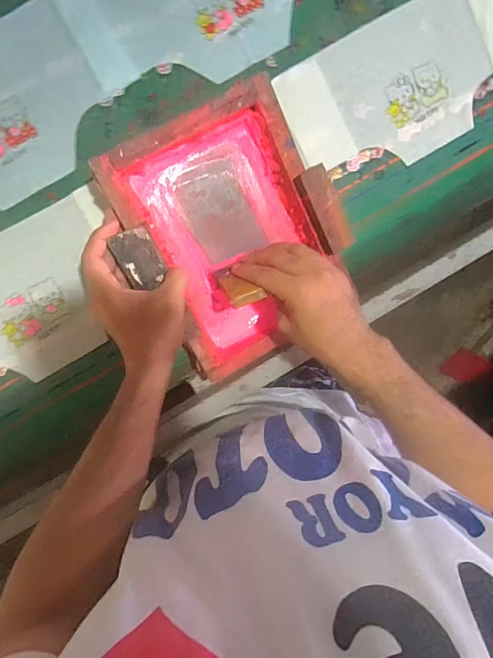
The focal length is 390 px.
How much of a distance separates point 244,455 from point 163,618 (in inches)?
6.18

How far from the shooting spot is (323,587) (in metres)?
0.204

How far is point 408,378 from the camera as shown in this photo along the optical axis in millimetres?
368

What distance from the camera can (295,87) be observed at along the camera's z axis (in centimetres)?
46.5

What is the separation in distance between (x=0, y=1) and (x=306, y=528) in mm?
603

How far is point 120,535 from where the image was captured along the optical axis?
341 millimetres

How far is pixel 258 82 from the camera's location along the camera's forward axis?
0.403 metres

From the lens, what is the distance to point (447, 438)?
35.6 centimetres

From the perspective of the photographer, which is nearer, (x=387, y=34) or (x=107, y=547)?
(x=107, y=547)

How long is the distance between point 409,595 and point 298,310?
0.235 metres

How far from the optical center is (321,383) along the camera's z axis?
58.6 centimetres

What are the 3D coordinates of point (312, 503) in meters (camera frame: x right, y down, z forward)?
(0.046, 0.122, 0.270)

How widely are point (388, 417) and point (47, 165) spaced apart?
1.509 feet

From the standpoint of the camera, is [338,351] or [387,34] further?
[387,34]

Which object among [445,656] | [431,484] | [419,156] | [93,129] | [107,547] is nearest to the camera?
[445,656]

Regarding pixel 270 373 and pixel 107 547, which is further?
pixel 270 373

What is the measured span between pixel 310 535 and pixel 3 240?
44.6 centimetres

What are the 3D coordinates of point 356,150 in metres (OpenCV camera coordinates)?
(0.138, -0.224, 0.486)

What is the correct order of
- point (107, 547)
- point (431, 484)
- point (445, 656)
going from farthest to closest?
point (107, 547) → point (431, 484) → point (445, 656)

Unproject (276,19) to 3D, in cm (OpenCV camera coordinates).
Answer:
(3.6, -36.6, 45.9)

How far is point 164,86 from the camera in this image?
452mm

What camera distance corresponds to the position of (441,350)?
5.231 ft
